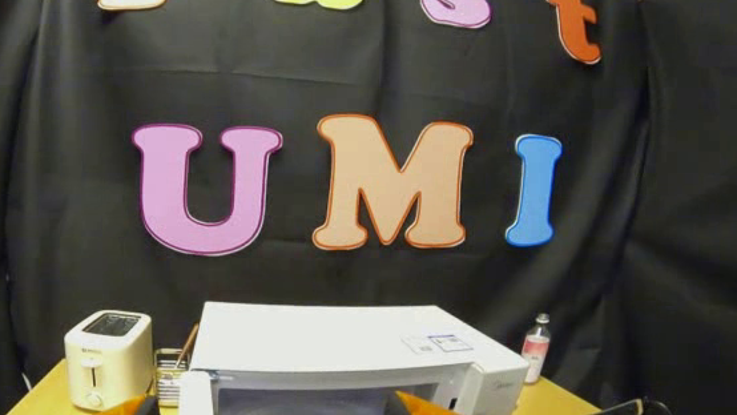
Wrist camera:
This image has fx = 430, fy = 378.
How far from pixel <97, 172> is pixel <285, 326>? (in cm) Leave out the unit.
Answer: 58.4
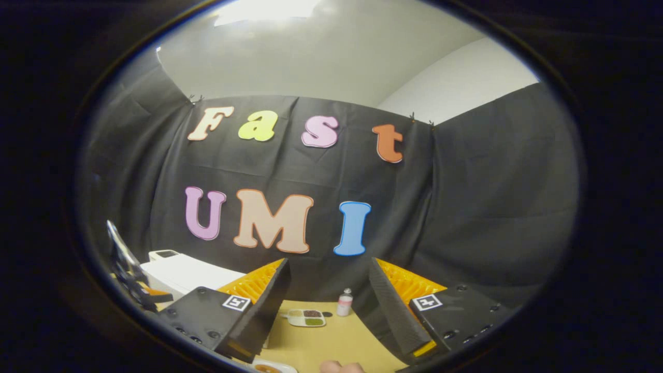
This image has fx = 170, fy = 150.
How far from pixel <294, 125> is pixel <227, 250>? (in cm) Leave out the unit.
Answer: 84.7
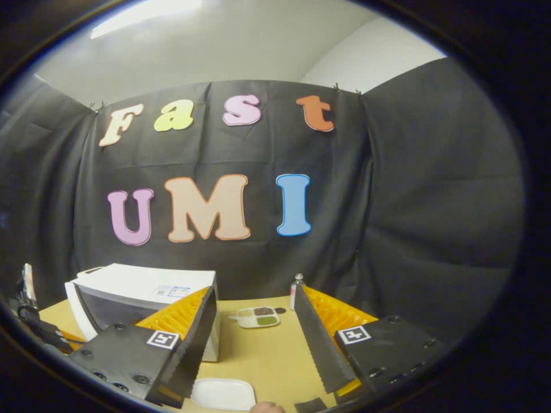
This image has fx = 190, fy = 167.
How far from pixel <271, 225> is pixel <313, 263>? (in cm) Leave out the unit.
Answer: 29.1
